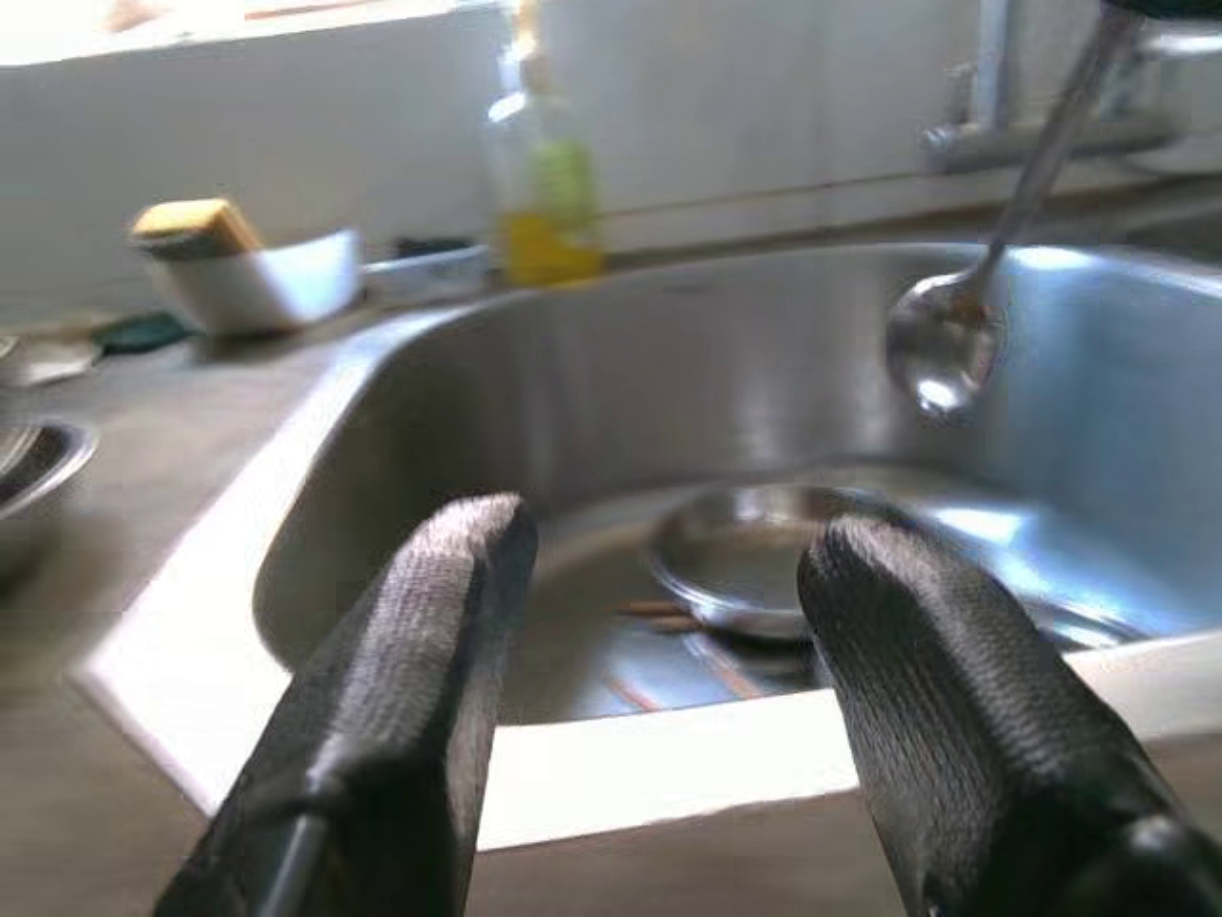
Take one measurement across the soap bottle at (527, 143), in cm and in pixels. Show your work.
True size ≈ 6.1 cm
Endpoints: (489, 149), (578, 137)
Apparent size = √((578 - 489)² + (149 - 137)²) = 90 px
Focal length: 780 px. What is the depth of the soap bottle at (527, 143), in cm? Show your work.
Distance = focal length · true size / apparent size = 780 · 6.1 / 90 = 52.9 cm
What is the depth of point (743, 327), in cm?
57.8
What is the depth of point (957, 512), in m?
0.541
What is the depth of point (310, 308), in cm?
51.8
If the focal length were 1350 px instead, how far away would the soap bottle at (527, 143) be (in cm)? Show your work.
Distance = focal length · true size / apparent size = 1350 · 6.1 / 90 = 91.5 cm
